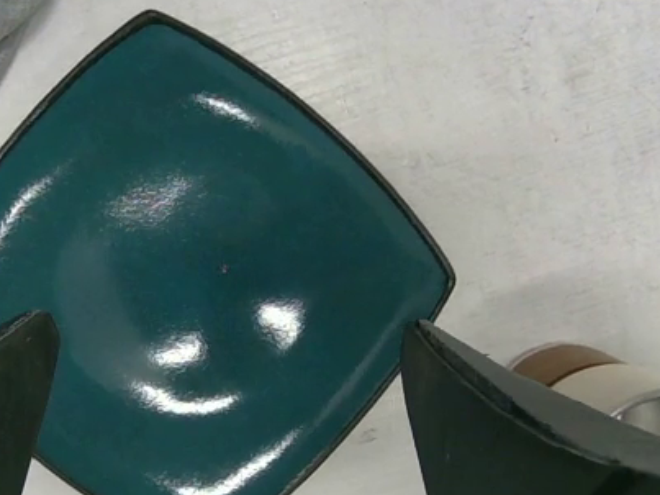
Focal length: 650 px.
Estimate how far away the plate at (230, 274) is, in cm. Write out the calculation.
Physical size: about 18.5 cm
Opposite edges: (10, 140), (346, 433)
Size in pixels = sqrt((346 - 10)^2 + (433 - 140)^2) = 446 px
Depth = focal length * physical size / size in pixels = 650 * 18.5 / 446 = 27.0 cm
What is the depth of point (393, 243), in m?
0.263
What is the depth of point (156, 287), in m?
0.269
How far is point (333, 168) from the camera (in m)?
0.259
